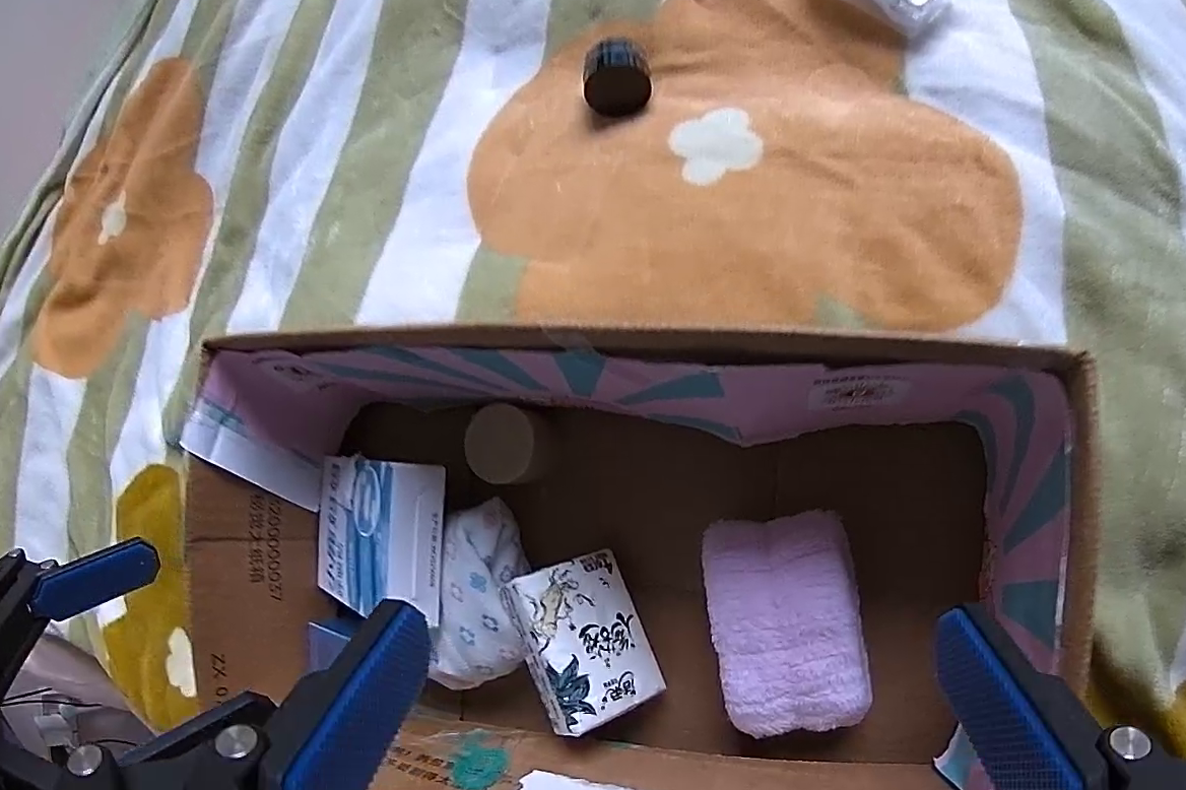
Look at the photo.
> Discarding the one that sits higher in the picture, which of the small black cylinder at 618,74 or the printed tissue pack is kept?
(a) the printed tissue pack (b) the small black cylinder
(a)
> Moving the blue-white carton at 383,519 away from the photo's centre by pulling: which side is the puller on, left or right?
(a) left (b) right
(a)
